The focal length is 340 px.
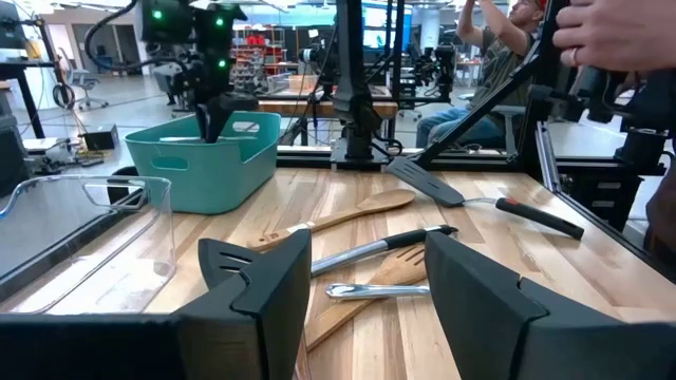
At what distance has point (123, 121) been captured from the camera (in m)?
3.894

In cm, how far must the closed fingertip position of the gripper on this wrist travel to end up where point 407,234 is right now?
36.5

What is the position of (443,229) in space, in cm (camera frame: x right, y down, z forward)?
(14.6, 5.2, 48.6)

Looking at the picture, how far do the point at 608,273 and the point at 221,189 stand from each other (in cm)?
53.8

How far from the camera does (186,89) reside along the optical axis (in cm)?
50.9

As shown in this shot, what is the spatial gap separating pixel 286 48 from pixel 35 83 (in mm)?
2649

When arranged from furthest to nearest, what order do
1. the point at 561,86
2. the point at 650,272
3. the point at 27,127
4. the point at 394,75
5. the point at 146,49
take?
1. the point at 27,127
2. the point at 394,75
3. the point at 561,86
4. the point at 146,49
5. the point at 650,272

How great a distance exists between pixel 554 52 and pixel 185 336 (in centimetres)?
82.7

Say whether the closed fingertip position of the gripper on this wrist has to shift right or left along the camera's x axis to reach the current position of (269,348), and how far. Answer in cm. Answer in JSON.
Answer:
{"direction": "left", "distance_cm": 2.3}

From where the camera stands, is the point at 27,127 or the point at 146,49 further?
the point at 27,127

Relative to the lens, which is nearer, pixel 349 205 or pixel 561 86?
pixel 349 205

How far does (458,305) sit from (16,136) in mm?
3783

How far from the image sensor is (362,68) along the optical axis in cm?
69.7

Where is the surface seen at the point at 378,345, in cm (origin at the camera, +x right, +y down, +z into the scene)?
(3.4, 13.6, 30.5)

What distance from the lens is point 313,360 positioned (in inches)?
11.43

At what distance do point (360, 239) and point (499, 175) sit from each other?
429 mm

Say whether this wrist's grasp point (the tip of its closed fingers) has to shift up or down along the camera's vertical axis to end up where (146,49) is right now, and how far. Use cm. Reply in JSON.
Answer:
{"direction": "up", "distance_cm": 22.3}

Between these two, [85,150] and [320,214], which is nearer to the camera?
[320,214]

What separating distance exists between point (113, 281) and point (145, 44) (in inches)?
12.65

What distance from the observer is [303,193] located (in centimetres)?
65.2

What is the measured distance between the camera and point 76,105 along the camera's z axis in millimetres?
3978

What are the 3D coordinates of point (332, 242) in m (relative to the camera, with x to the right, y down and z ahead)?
(-0.011, 0.067, 0.471)

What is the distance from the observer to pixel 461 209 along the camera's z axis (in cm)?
58.7

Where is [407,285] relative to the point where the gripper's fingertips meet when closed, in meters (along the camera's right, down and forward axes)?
(0.065, 0.084, 0.273)

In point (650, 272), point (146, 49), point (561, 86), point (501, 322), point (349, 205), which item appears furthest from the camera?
point (561, 86)

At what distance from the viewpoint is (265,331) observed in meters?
0.062

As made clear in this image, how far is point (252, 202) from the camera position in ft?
1.995
